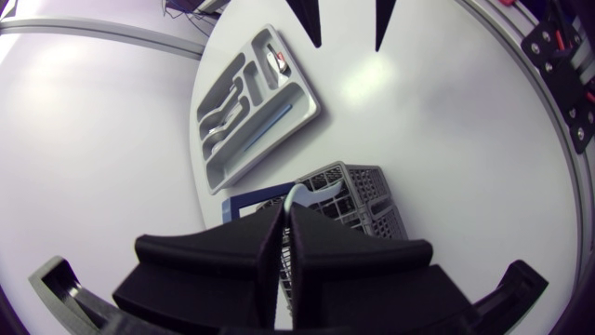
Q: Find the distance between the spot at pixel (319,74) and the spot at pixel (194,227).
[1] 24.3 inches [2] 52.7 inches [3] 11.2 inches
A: 1
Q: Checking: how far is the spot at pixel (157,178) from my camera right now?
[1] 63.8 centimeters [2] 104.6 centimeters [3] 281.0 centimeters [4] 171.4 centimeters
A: 1
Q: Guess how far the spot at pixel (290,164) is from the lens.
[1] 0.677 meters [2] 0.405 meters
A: 2
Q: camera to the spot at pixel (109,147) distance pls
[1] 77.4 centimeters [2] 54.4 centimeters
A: 2
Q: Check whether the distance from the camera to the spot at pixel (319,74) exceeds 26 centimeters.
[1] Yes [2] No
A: 1
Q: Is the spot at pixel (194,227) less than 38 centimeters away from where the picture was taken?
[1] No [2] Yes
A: 1
